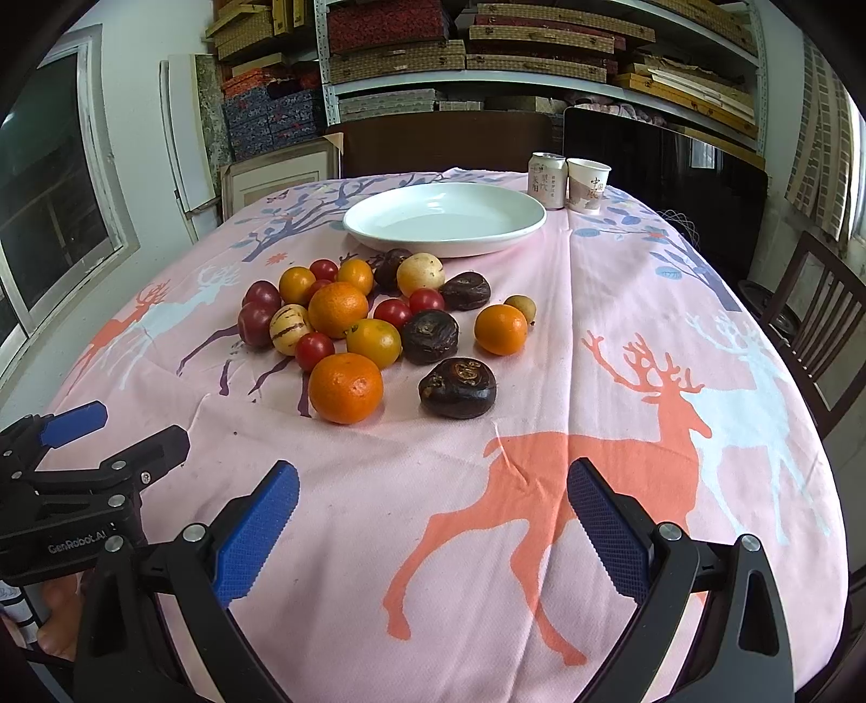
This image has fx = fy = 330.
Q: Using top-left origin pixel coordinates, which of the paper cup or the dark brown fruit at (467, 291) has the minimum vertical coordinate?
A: The paper cup
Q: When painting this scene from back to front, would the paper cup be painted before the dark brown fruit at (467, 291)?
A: Yes
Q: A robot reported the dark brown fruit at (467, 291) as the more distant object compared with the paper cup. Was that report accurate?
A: No
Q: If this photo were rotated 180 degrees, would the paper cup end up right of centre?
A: No
